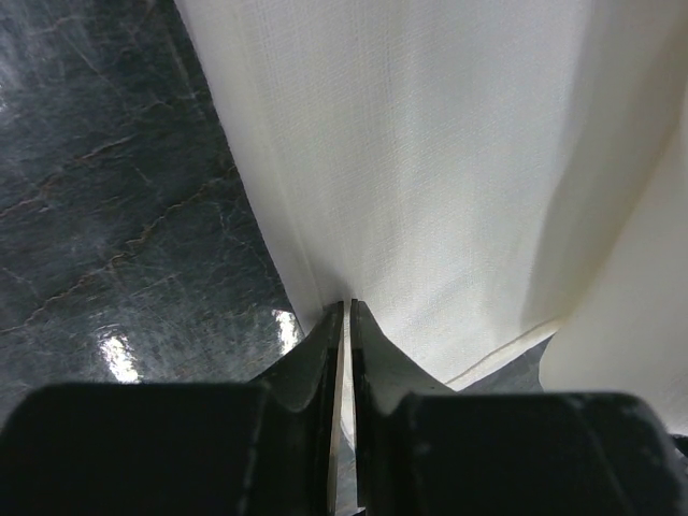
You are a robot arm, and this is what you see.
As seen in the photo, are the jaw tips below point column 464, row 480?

no

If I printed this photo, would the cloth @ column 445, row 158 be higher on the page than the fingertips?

yes

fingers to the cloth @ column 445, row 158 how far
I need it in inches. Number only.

2.4

